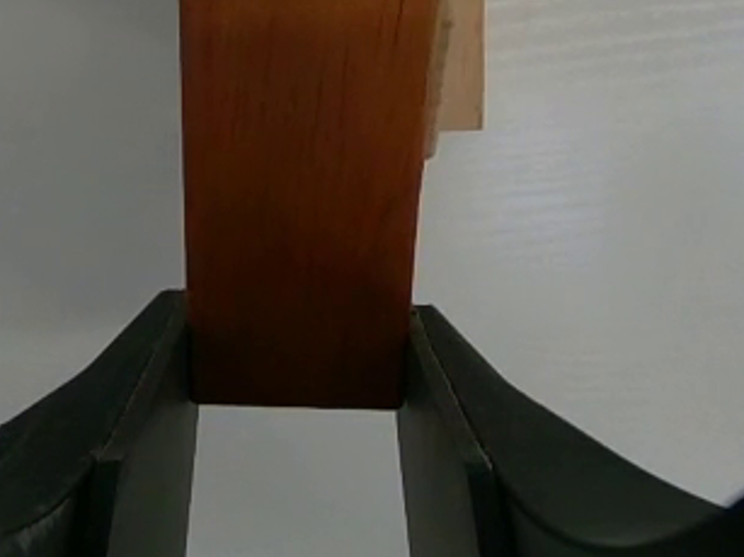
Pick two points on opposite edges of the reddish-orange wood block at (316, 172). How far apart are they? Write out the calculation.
Real span ≈ 2.9 cm
Endpoints: (186, 170), (421, 175)
Span in pixels = √((421 − 186)² + (175 − 170)²) = 235 px
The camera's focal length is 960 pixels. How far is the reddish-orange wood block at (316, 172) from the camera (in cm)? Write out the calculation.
Distance = focal length × real span ÷ span in pixels = 960 × 2.9 ÷ 235 = 11.8 cm
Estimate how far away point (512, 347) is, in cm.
25.7
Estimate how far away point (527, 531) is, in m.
0.06
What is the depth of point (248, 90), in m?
0.11
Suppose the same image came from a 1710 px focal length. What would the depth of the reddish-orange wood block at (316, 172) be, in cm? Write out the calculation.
Distance = focal length × real span ÷ span in pixels = 1710 × 2.9 ÷ 235 = 21.1 cm
